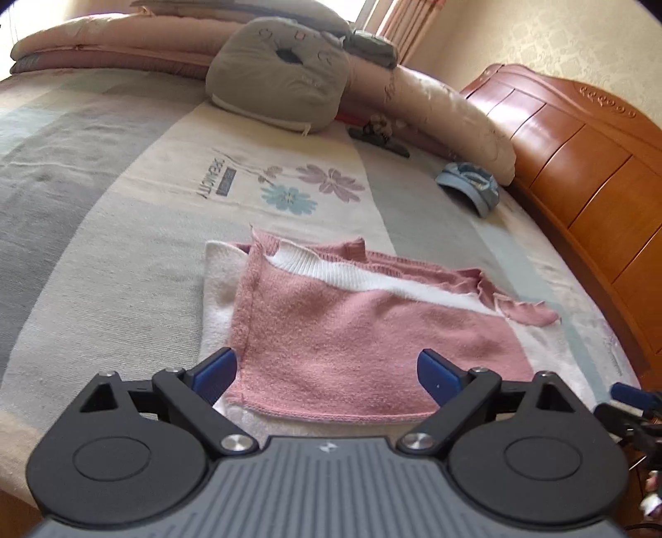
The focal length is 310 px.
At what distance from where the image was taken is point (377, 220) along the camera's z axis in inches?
16.68

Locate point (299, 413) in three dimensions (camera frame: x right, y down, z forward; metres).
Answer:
(-0.017, 0.078, 0.168)

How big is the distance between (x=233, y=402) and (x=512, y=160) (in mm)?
1152

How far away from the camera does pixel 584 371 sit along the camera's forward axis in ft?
1.18

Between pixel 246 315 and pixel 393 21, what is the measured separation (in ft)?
8.16

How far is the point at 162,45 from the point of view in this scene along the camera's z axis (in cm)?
56.7

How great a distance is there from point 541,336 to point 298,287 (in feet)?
1.13

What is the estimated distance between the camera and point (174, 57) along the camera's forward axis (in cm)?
60.4

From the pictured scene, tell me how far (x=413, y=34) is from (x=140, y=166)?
242.4cm

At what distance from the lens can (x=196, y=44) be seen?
0.59 m

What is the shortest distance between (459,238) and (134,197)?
0.48m

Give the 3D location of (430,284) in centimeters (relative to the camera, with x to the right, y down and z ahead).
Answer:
(11.7, 0.4, 34.3)

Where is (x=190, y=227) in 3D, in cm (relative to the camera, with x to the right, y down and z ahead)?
(-13.1, -5.0, 27.1)

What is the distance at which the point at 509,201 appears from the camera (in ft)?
3.02

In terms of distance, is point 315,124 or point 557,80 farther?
point 557,80

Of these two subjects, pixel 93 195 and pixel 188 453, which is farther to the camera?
pixel 93 195

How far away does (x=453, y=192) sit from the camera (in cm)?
67.4

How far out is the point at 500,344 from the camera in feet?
0.95

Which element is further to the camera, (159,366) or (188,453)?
(159,366)

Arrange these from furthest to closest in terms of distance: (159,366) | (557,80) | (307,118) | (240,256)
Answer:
(557,80) > (307,118) > (240,256) > (159,366)

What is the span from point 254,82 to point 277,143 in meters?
0.17

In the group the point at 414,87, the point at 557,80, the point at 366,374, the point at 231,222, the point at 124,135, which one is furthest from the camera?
the point at 557,80

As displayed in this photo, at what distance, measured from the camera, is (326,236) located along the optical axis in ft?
1.14
